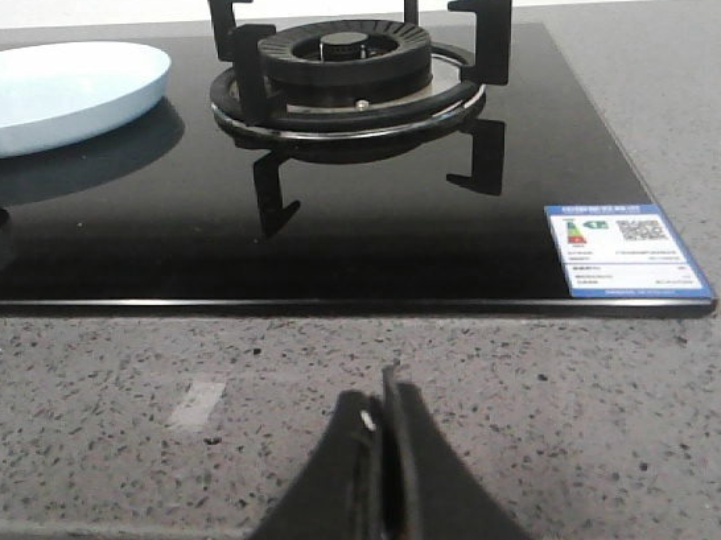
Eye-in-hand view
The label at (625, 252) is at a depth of 24.2cm.
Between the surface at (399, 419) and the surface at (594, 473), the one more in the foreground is the surface at (399, 419).
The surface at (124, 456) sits 18.3cm from the camera.
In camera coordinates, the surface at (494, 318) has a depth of 22.4cm.
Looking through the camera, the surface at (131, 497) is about 17.1cm away.
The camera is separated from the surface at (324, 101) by 37.6cm.
